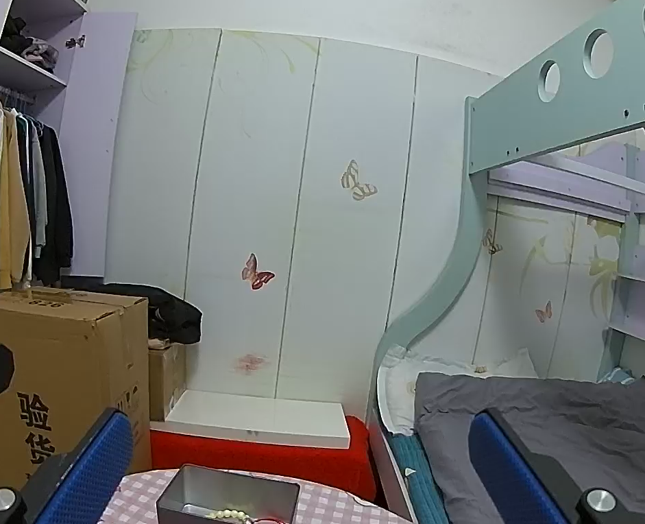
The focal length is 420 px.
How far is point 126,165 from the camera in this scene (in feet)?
4.93

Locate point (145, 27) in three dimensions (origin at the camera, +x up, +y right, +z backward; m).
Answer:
(0.996, -0.716, -1.467)

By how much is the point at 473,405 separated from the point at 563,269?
0.77 metres

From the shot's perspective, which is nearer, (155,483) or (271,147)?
(155,483)

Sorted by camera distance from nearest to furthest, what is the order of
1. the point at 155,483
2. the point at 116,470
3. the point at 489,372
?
the point at 116,470 < the point at 155,483 < the point at 489,372

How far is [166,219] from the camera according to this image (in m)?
1.53

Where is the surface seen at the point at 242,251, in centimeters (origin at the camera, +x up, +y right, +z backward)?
(4.1, -29.4, -156.0)

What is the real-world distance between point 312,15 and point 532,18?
3.322ft

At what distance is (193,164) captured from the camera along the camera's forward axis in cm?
152.3

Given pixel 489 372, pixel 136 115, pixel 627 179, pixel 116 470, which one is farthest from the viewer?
pixel 489 372

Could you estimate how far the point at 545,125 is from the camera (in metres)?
0.97

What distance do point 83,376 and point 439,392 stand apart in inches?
42.32

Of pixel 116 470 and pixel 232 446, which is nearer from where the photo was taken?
pixel 116 470

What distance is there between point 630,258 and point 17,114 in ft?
8.29

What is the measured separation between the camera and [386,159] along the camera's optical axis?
1562 millimetres

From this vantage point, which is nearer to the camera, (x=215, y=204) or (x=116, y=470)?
(x=116, y=470)

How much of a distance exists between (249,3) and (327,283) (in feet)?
3.89

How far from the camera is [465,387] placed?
1342mm

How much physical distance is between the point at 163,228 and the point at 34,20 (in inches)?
44.85

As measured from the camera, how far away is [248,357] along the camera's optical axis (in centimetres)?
159.0

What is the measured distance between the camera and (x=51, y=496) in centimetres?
6.6

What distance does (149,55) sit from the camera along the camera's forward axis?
4.834ft

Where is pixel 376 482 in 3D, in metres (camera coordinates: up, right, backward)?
(-0.759, 0.197, -1.325)
